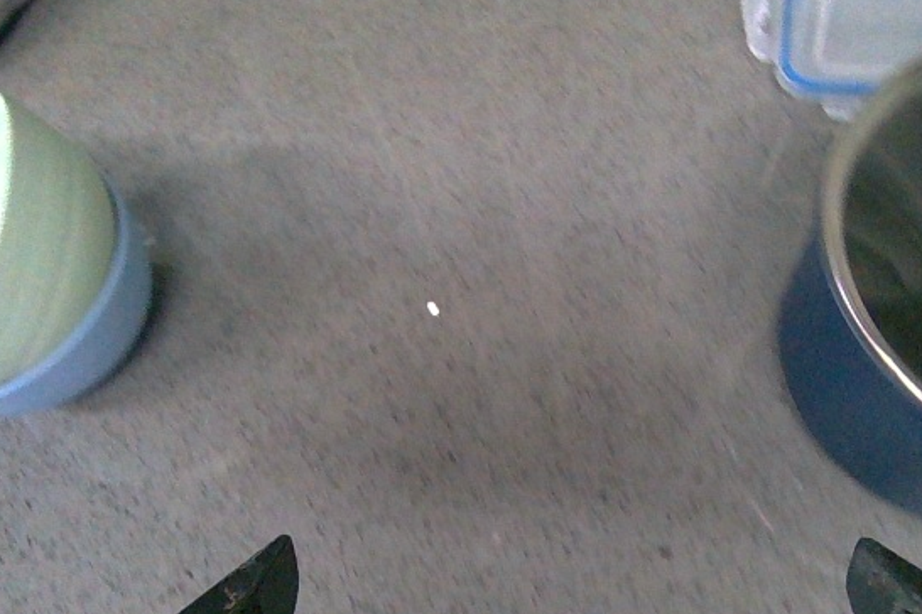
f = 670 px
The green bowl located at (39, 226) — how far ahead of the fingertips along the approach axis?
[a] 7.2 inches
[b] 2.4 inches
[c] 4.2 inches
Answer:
[a] 7.2 inches
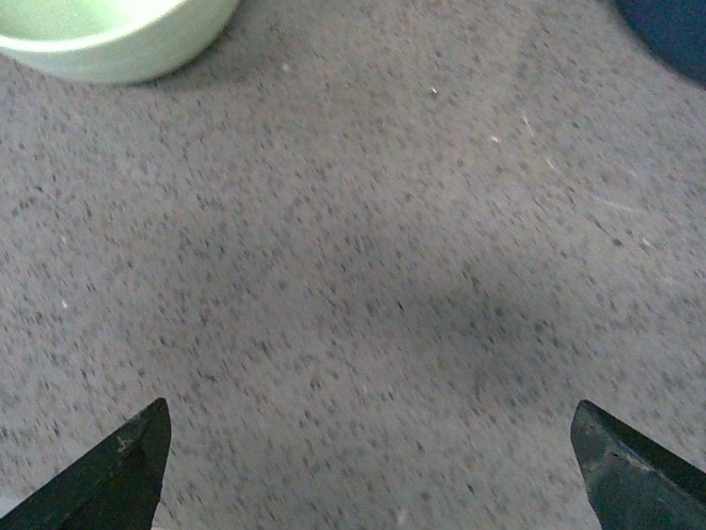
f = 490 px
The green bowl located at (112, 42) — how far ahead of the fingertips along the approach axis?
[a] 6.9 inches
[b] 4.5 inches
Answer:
[b] 4.5 inches
